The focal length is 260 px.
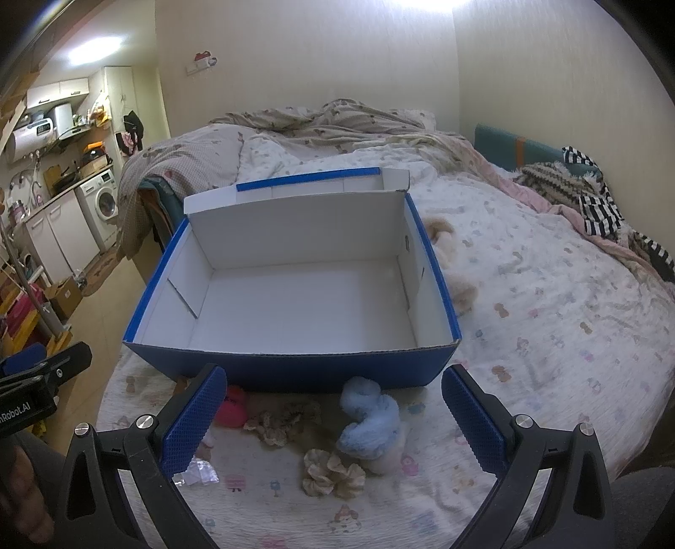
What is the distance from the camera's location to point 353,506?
183 mm

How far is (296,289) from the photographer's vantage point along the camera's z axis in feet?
1.279

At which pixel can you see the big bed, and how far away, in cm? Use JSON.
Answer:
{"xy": [549, 296], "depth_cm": 35.3}

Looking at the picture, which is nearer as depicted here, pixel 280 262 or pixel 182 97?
pixel 280 262

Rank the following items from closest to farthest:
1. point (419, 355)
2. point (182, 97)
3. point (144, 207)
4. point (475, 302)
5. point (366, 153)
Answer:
point (419, 355) → point (475, 302) → point (144, 207) → point (366, 153) → point (182, 97)

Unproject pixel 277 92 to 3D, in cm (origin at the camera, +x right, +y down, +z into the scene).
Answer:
(-37.7, -129.0, 127.3)

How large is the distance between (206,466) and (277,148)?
3.895ft

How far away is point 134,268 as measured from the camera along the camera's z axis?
5.113 feet

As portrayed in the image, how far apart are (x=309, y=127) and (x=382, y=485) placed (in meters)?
1.633

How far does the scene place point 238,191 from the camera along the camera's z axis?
1.812 ft

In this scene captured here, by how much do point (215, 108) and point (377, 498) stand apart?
6.508ft

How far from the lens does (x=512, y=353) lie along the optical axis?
289 mm

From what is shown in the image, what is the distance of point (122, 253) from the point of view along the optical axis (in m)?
0.653

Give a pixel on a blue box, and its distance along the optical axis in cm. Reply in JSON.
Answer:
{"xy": [295, 372], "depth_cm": 22.5}

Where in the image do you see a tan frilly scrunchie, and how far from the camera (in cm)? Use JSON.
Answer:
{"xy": [333, 471], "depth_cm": 18.6}

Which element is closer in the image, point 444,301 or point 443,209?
point 444,301

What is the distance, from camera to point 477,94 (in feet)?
3.804

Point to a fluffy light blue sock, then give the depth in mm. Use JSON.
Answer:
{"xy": [371, 418], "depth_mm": 184}

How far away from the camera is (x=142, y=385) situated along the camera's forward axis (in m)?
0.289

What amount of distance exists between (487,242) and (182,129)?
6.349ft

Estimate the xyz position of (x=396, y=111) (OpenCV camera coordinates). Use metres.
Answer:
(0.357, -1.068, 1.226)
